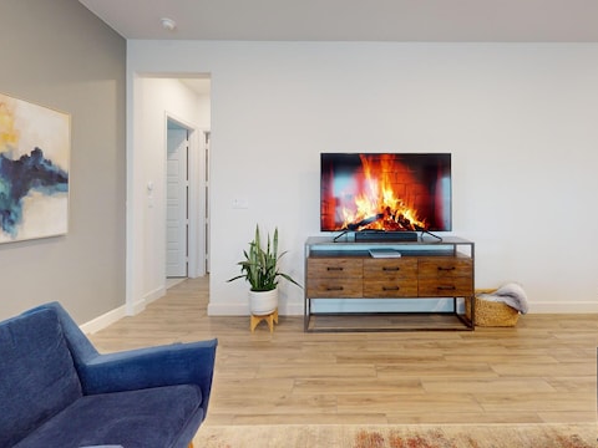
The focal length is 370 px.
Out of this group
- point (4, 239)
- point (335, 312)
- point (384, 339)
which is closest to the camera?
point (4, 239)

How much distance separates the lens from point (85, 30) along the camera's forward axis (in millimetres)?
3232

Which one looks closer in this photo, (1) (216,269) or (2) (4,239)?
(2) (4,239)

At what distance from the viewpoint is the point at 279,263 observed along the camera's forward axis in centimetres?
368

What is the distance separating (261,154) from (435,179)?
1.70 meters

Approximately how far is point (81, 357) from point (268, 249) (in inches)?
76.8

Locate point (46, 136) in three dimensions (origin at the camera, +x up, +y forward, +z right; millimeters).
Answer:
(621, 2798, -1765)

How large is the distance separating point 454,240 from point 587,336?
4.30 ft

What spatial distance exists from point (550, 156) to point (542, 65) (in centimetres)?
91

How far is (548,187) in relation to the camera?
341cm

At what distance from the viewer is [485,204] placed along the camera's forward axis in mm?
3477

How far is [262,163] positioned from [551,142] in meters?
2.88

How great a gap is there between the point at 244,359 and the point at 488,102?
127 inches

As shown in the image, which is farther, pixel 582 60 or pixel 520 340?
pixel 582 60

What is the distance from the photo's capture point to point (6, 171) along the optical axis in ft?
8.08

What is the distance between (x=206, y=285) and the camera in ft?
16.6

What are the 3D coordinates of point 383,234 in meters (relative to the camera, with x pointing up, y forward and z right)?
(-0.10, 3.35, 0.79)

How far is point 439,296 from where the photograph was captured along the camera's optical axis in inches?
119

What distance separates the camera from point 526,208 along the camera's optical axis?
3.44m

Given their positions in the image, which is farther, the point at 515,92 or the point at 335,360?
the point at 515,92

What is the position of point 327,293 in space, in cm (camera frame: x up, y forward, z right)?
(-59, 313, 25)

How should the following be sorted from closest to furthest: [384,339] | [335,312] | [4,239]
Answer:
[4,239], [384,339], [335,312]

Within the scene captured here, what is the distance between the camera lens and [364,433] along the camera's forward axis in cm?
171
